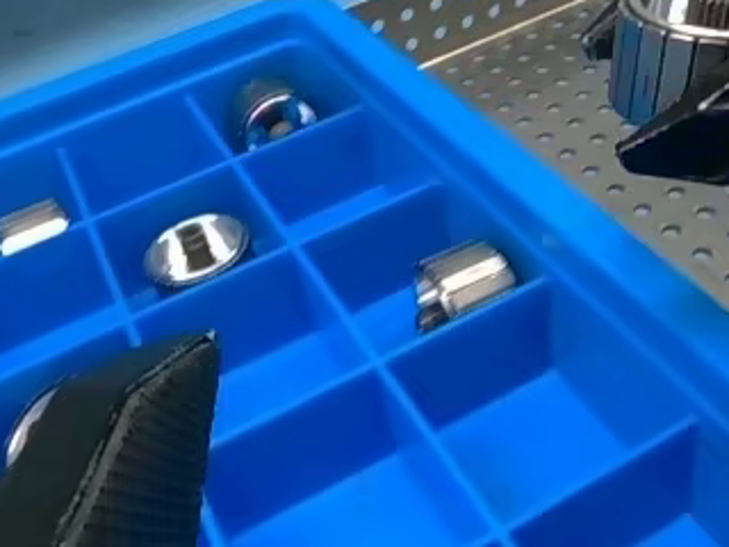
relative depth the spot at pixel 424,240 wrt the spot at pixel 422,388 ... 5 centimetres
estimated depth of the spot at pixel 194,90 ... 33 centimetres
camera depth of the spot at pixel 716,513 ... 20 centimetres
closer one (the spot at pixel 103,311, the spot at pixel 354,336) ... the spot at pixel 354,336
